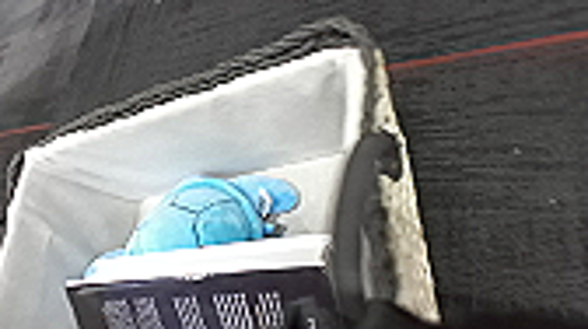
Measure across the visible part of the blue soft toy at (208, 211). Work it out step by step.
Actual span ≈ 16.2 cm
Edges: (144, 219), (297, 200)
Apparent span = √((297 − 144)² + (219 − 200)²) = 154 px
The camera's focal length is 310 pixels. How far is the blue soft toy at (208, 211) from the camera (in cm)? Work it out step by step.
Depth = focal length × actual span ÷ apparent span = 310 × 16.2 ÷ 154 = 32.6 cm
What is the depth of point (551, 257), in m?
0.243
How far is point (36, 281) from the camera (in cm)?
31.6
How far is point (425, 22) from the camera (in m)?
0.361
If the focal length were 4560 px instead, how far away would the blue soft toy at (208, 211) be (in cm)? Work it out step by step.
Depth = focal length × actual span ÷ apparent span = 4560 × 16.2 ÷ 154 = 479.7 cm
